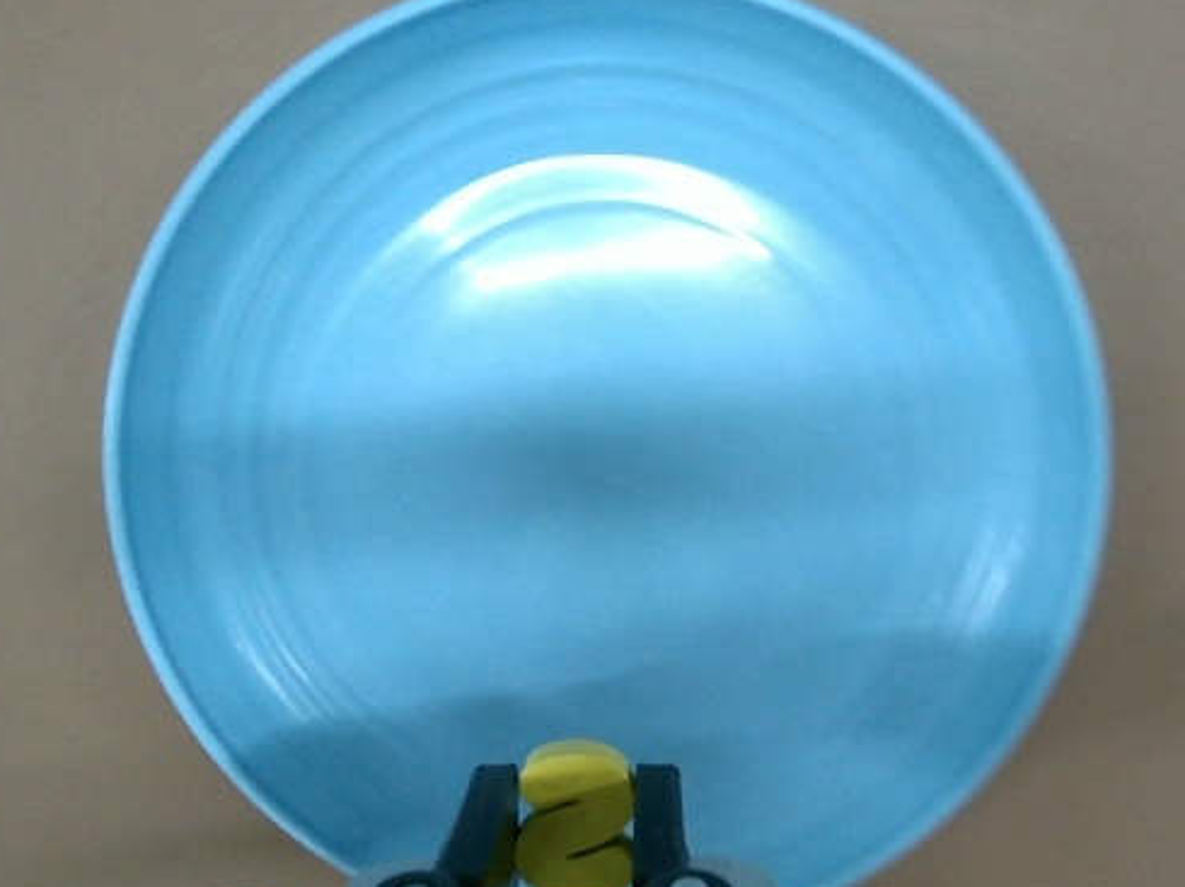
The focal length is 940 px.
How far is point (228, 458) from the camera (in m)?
0.194
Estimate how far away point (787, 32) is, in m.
0.176
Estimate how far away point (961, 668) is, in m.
0.202
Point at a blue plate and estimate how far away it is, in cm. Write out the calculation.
Pixel: (605, 363)
Edge pixels: (108, 387), (1107, 464)
Size in the image = sqrt((1107 - 108)^2 + (464 - 387)^2) = 1002 px
True size: about 19.4 cm
Distance = focal length * true size / size in the image = 940 * 19.4 / 1002 = 18.2 cm
